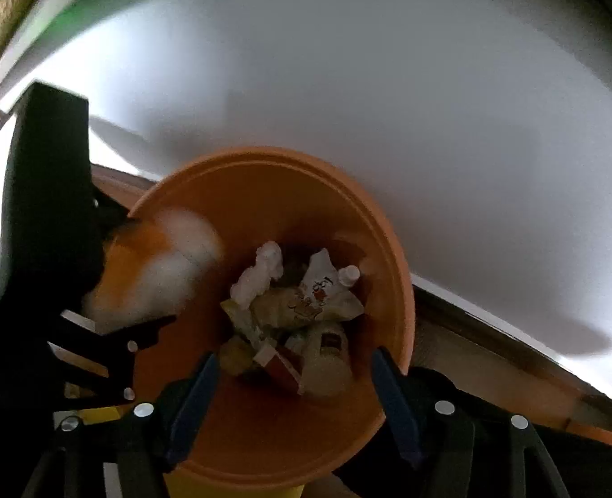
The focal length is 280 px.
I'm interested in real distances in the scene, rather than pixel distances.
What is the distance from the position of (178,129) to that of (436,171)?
0.206m

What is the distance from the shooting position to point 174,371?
0.235m

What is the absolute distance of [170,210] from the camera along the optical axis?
204 millimetres

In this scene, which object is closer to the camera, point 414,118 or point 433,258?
point 414,118

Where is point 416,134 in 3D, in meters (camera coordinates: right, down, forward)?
(0.051, -0.055, 0.115)

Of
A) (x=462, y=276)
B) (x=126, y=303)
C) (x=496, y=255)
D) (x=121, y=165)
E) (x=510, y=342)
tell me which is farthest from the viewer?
(x=121, y=165)

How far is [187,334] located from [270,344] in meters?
0.102

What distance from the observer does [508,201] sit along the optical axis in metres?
0.115

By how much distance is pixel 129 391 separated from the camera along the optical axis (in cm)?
11.2

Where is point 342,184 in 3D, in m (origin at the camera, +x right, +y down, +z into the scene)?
(0.023, -0.040, 0.170)

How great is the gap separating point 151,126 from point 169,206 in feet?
0.316

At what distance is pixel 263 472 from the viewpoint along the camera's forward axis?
142mm

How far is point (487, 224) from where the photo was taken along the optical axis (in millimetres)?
144

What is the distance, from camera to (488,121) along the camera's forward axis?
8.5cm

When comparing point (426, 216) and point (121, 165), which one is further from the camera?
point (121, 165)

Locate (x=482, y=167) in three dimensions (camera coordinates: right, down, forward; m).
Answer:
(0.083, -0.041, 0.108)

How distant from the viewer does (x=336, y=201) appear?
0.190 m

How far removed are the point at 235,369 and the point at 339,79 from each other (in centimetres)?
32.6

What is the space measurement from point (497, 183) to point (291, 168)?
0.129 m

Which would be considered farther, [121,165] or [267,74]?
[121,165]

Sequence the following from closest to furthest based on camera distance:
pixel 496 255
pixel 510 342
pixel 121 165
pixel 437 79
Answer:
pixel 437 79
pixel 496 255
pixel 510 342
pixel 121 165

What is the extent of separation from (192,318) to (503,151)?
323 millimetres

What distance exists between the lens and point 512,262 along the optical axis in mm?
161
